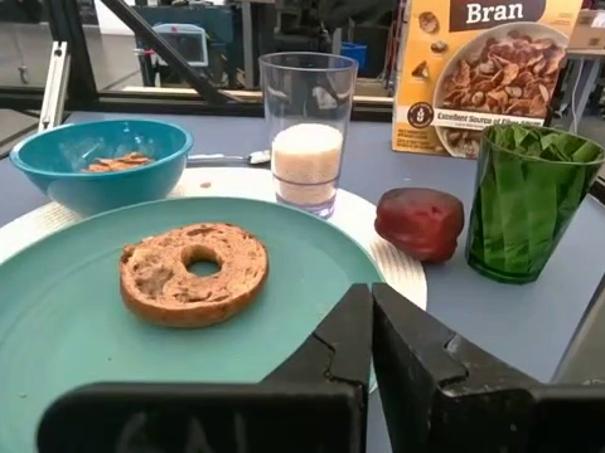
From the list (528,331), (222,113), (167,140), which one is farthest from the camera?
(222,113)

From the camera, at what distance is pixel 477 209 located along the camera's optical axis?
1.061 ft

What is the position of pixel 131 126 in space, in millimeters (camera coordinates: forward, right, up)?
(445, -182, 107)

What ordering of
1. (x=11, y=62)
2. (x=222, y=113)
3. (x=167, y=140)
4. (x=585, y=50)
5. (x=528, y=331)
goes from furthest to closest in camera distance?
1. (x=11, y=62)
2. (x=585, y=50)
3. (x=222, y=113)
4. (x=167, y=140)
5. (x=528, y=331)

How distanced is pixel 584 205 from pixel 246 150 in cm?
42.8

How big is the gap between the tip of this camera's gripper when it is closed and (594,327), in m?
0.102

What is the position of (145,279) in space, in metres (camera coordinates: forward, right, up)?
(0.265, -0.100, -0.034)

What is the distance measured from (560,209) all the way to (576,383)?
0.564ft

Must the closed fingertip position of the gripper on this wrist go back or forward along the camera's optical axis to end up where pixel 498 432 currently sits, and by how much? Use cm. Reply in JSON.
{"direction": "back", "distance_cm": 6.9}

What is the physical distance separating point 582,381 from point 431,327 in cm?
11.7

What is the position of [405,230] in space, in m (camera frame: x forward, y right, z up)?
(0.320, 0.082, -0.004)

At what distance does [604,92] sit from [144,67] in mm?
3885

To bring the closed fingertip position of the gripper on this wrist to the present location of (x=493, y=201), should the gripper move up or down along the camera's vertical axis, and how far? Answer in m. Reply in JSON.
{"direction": "up", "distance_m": 0.038}

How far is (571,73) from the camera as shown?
3.217 m

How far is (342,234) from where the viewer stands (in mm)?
305

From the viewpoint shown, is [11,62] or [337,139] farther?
[11,62]

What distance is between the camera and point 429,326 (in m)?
0.075

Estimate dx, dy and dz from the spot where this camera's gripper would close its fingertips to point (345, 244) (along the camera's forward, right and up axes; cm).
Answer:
(19.4, 1.6, 0.6)

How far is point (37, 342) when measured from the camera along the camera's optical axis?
0.804 feet

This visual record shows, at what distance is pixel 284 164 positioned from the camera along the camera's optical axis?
36.5 centimetres

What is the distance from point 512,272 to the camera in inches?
12.58

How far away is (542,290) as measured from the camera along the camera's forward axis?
32.1 centimetres

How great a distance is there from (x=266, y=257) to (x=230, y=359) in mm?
82

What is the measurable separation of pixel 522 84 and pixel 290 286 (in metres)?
0.422

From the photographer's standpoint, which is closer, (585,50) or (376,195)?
(376,195)

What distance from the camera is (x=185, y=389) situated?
0.113ft

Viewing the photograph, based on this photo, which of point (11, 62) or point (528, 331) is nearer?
point (528, 331)
